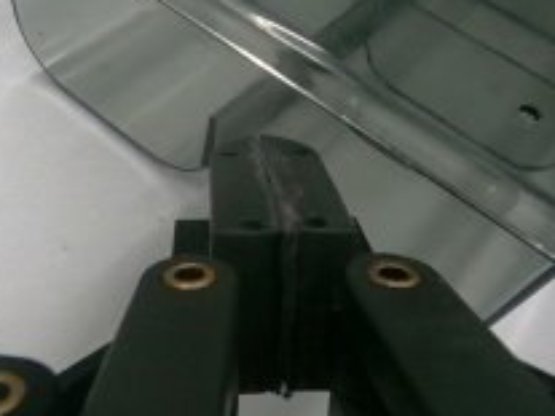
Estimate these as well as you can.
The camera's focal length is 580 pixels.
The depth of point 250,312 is 7.5 centimeters.
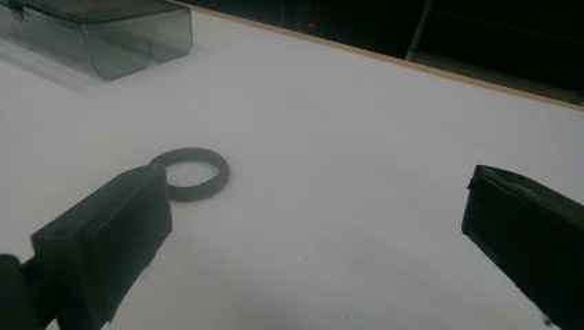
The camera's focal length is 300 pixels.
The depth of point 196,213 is 16.2 centimeters.
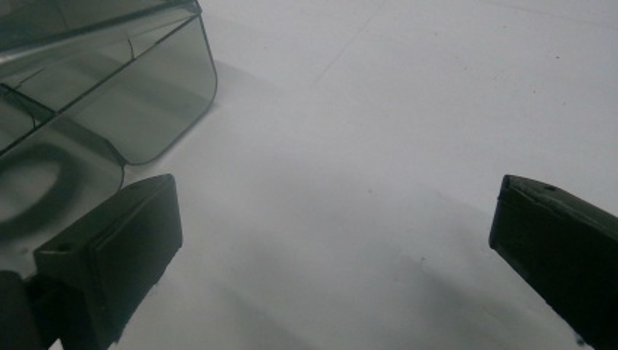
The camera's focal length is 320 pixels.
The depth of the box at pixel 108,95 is 10.8 centimeters.
